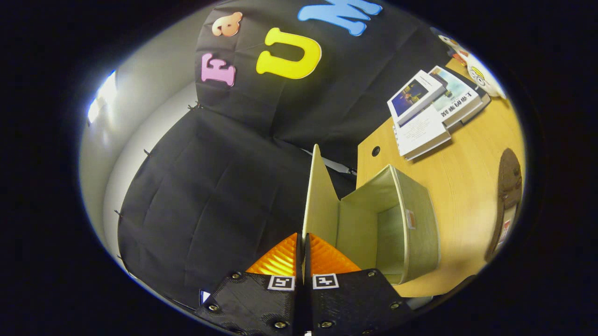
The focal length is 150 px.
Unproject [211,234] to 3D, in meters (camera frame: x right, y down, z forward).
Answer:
(-0.475, 0.359, 0.637)

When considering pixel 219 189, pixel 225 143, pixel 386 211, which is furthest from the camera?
pixel 225 143

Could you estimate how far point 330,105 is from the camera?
720 millimetres

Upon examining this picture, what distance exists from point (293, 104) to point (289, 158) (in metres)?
0.404

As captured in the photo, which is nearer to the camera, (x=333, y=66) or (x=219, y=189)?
(x=333, y=66)

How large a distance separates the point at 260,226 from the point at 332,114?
0.797 metres

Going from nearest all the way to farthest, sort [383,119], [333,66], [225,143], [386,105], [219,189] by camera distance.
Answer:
[333,66], [386,105], [383,119], [219,189], [225,143]

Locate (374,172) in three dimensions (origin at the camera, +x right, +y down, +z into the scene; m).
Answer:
(0.301, -0.008, 0.595)

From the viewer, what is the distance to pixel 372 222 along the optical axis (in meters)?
0.405

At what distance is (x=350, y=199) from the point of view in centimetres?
39.3

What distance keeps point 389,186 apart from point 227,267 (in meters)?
0.830

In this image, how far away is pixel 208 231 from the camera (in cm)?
63.7

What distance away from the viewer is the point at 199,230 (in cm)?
61.9

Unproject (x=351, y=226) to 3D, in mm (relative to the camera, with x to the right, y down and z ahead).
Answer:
(127, 157, 367)

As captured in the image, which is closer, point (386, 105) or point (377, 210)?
point (377, 210)

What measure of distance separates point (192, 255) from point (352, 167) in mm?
1247

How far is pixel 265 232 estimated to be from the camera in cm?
75.0

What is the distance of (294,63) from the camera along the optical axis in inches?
21.14

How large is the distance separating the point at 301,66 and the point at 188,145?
87.0cm

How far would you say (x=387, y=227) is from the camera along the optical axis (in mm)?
369

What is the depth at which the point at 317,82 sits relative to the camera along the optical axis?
2.019 ft

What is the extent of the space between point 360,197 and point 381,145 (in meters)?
0.378
